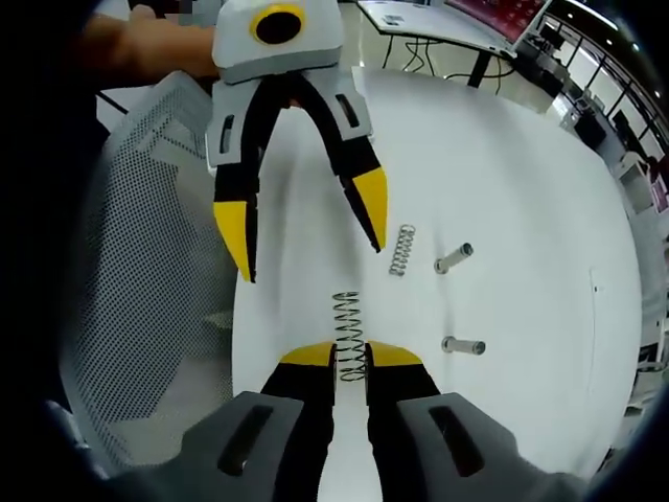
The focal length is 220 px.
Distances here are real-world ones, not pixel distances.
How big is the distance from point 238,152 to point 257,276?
0.446 ft

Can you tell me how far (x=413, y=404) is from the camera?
5.2 cm

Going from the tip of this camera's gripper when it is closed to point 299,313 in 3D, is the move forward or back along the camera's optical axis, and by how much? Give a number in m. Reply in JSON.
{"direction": "forward", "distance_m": 0.073}

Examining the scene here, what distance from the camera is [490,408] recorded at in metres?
0.154

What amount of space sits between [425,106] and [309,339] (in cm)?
39.2

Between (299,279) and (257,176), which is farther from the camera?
(299,279)

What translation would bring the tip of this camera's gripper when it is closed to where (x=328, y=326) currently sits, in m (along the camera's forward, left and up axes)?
(0.068, 0.016, -0.010)

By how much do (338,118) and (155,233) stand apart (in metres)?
0.202

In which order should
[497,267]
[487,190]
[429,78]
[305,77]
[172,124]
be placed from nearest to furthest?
[305,77], [172,124], [497,267], [487,190], [429,78]

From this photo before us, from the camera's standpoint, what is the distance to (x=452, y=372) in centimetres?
17.4

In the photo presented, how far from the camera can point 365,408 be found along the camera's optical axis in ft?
0.543

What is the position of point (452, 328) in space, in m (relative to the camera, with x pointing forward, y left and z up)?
(0.190, -0.109, -0.080)

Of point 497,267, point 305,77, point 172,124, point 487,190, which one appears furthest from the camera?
point 487,190

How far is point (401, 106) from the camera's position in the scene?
0.305 meters

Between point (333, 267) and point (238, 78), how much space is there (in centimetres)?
17.8

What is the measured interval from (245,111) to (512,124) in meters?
0.508

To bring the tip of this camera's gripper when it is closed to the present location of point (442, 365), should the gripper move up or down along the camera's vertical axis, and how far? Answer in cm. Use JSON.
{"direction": "down", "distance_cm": 5.2}

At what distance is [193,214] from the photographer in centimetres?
21.4

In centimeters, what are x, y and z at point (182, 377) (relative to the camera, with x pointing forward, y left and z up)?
(16.6, 17.7, -14.3)

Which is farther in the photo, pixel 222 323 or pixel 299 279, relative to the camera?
pixel 222 323

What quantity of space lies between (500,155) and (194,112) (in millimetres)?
437

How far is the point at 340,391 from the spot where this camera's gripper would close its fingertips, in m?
0.084

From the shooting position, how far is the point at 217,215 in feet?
0.364

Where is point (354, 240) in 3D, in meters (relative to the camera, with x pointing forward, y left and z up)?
(0.223, -0.013, 0.008)

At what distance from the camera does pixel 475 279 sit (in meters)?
0.207

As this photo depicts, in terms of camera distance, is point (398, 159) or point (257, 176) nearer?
point (257, 176)

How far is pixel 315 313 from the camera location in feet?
0.651
